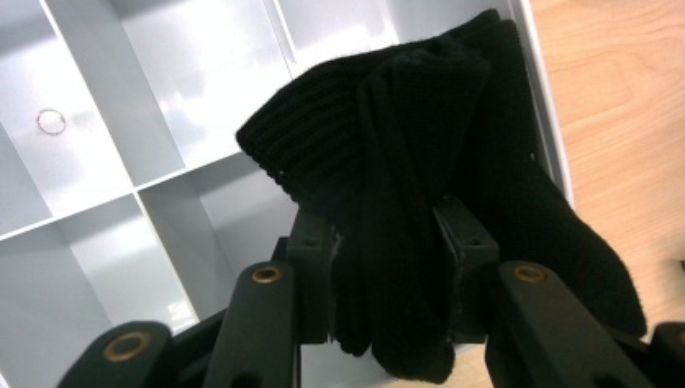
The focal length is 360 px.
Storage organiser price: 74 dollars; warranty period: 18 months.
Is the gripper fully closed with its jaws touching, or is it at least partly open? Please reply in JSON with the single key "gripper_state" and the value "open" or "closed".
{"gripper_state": "open"}
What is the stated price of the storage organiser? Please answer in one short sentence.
The stated price of the storage organiser is 74 dollars.
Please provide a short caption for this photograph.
Black knitted fabric above a divided tray
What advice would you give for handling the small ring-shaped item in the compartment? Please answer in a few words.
Pinch it gently and precisely.
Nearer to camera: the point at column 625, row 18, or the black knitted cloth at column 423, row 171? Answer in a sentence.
When the point at column 625, row 18 and the black knitted cloth at column 423, row 171 are compared by distance to the camera, the closer is the black knitted cloth at column 423, row 171.
